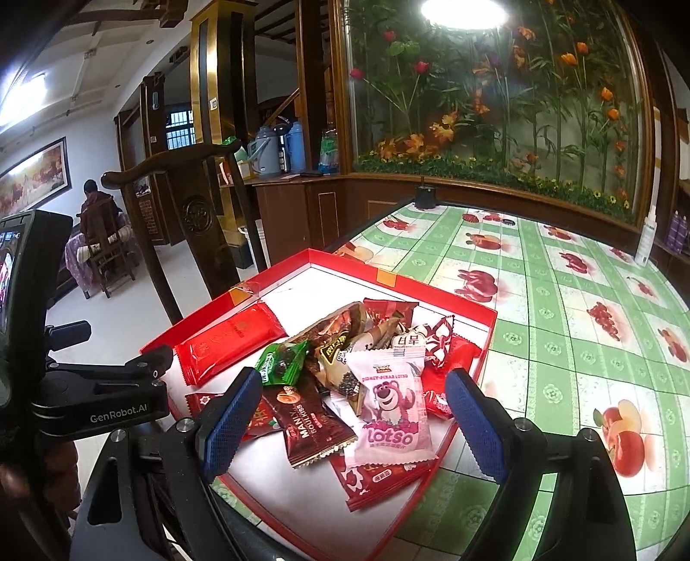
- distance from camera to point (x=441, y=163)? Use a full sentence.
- Looking through the camera, point (x=441, y=163) is about 48.6 in away.
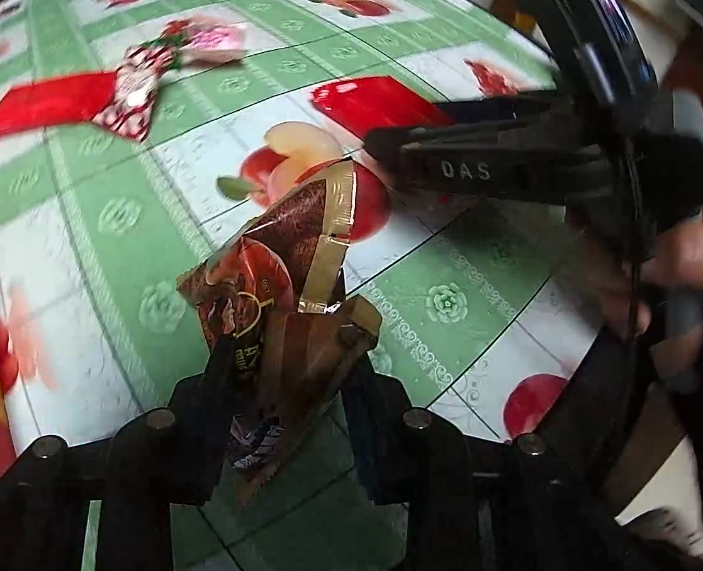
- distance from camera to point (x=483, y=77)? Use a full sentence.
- Looking through the camera, point (x=483, y=77) is about 11.5 in away.
